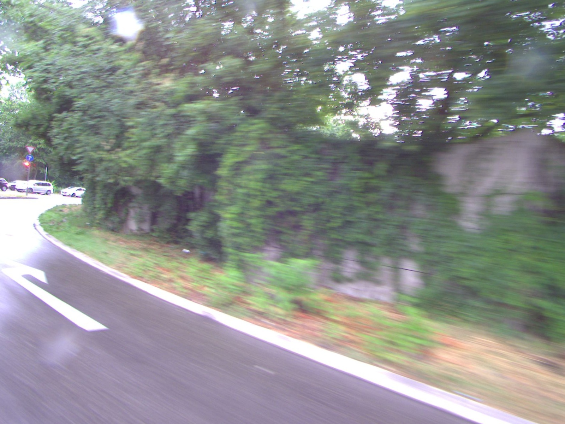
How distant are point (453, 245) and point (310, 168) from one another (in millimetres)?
3073

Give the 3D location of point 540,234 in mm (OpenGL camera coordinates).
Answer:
(3890, -329, -5488)

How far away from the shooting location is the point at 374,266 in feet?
25.1

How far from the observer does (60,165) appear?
13380 millimetres

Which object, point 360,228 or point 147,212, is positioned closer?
point 360,228

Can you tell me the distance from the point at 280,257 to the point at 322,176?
192 centimetres

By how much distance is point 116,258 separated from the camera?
28.0 feet

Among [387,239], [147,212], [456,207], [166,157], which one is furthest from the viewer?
[147,212]

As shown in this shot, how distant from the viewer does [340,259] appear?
307 inches

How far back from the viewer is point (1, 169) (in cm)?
6108

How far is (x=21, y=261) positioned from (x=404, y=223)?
328 inches

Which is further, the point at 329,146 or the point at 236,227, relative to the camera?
the point at 329,146

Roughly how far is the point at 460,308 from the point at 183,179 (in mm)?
6088

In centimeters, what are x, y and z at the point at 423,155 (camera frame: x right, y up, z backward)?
(278, 107, -713)

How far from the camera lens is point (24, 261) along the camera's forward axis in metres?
7.44

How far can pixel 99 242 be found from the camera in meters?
10.4

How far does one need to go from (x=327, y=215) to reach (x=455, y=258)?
8.34 ft

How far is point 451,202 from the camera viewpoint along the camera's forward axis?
6.76 m

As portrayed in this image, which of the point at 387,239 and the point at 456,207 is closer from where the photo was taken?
the point at 456,207

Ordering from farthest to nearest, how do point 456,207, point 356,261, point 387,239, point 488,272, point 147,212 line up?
point 147,212, point 356,261, point 387,239, point 456,207, point 488,272

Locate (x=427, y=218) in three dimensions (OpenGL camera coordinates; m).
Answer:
(2.77, -0.12, -6.83)

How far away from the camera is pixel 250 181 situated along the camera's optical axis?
6.91 m

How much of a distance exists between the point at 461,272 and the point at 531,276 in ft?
3.03
